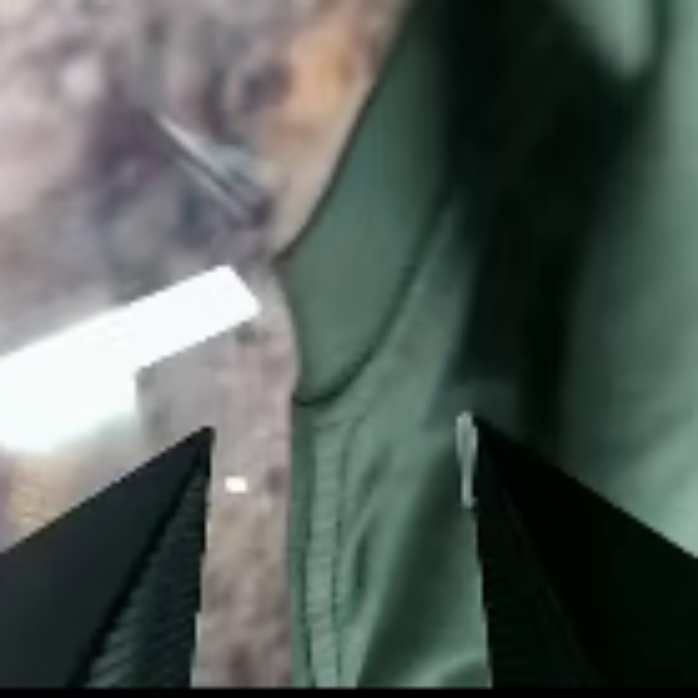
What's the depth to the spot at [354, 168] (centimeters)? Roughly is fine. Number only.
25
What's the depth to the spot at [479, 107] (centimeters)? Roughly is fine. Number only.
26
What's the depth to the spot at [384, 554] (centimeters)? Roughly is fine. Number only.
33
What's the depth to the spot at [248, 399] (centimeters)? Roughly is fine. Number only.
27
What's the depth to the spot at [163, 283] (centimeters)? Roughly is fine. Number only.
24
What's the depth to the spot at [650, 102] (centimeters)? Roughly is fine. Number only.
28
